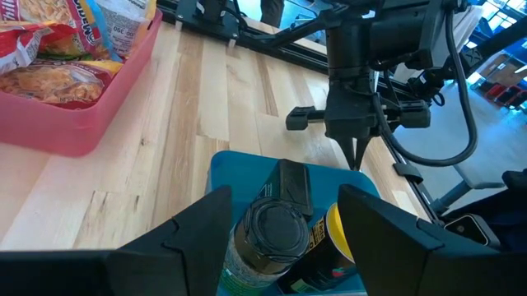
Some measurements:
<question>Compared with the jaws, is the ramen packet at (67, 85) on the left or the right?</question>
<answer>left</answer>
<question>Compared with the jaws, is the pink plastic tray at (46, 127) on the left or the right?</question>
<answer>left</answer>
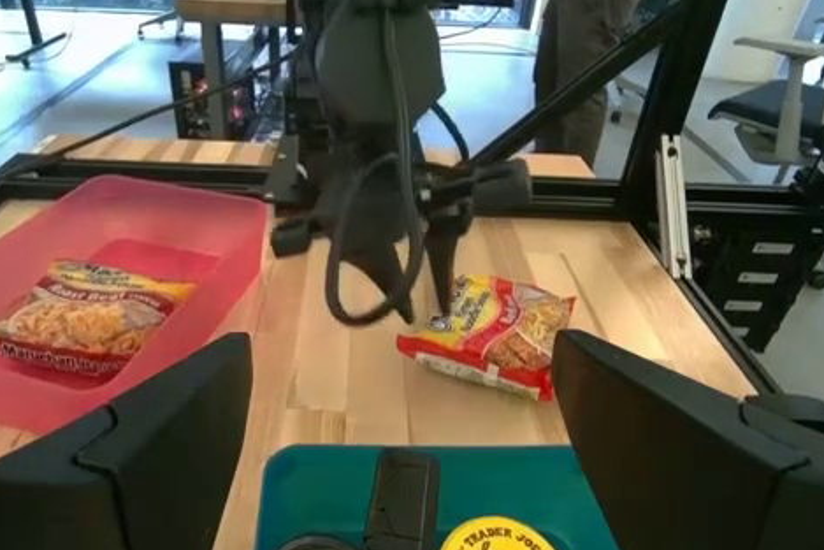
<question>Compared with the jaws, is the yellow-lidded jar on the left or the right?</question>
<answer>right</answer>
<question>Compared with the jaws, is the red-and-yellow ramen packet at (487, 343) on the left or the right?</question>
<answer>right</answer>
